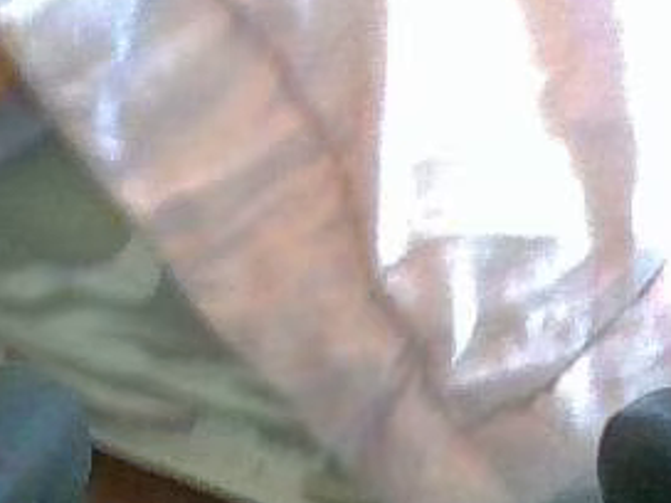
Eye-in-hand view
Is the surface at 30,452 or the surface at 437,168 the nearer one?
surface at 30,452

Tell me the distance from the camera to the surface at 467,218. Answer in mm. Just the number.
262

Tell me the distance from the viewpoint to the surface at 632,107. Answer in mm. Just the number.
268

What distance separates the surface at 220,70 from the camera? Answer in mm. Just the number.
241

